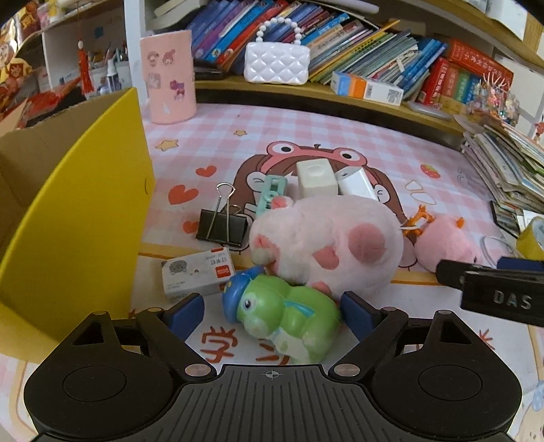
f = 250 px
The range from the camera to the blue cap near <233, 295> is 14.4cm.
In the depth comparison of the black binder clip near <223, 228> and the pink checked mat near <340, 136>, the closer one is the black binder clip.
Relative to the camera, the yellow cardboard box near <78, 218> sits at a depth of 10.8cm.
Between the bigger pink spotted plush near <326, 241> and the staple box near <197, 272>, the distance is 9.5cm.
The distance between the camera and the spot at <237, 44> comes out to 42.3cm.
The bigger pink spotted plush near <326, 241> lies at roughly 14.5cm from the camera.
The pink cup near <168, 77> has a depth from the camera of 31.7cm.
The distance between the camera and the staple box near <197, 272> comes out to 17.7cm.
